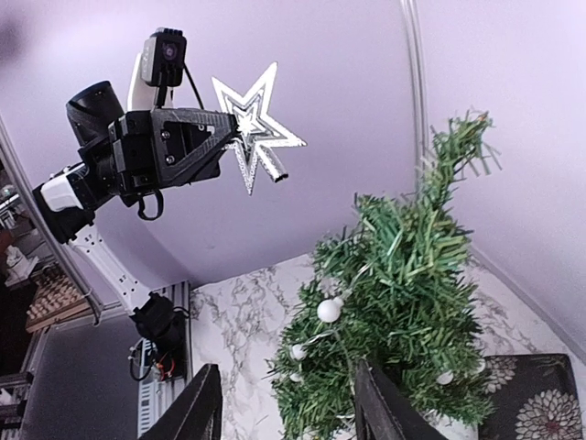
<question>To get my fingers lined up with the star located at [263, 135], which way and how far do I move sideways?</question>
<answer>Left: 1.5 cm.</answer>
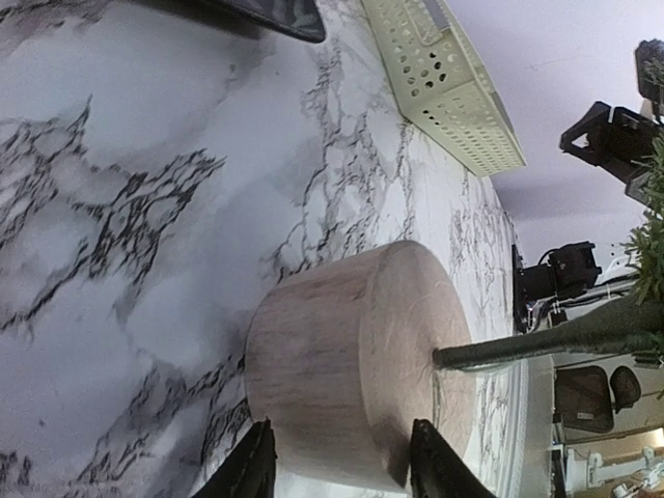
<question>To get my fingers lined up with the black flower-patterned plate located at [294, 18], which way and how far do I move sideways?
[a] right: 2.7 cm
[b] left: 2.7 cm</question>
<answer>b</answer>
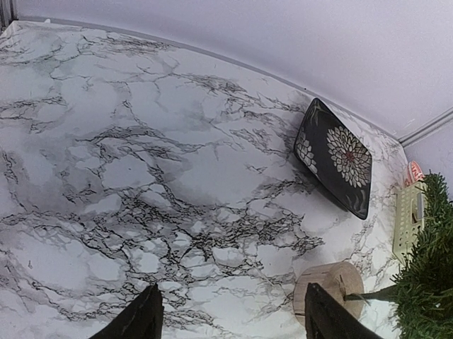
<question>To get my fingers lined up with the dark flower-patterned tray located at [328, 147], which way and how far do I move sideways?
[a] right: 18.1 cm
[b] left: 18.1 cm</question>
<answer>a</answer>
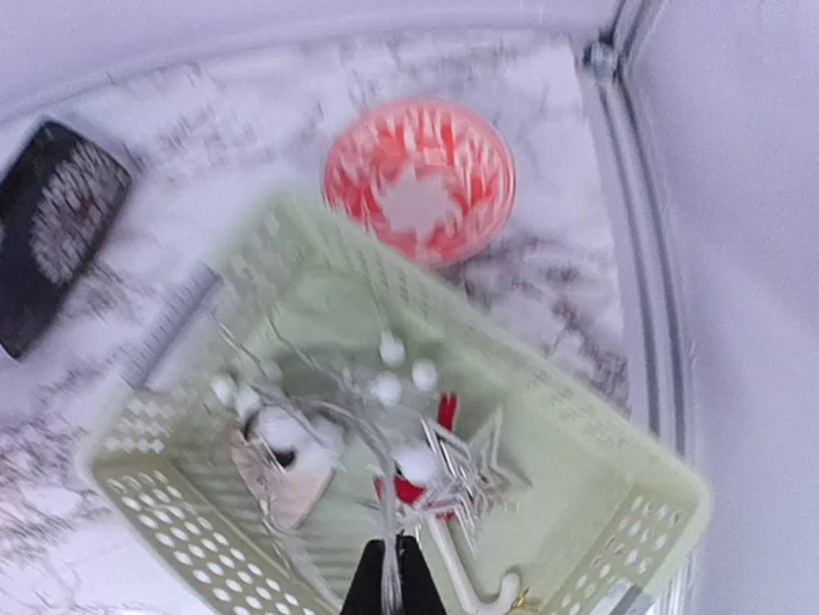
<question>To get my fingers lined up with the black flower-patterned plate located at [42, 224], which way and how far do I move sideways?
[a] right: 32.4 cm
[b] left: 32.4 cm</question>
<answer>b</answer>
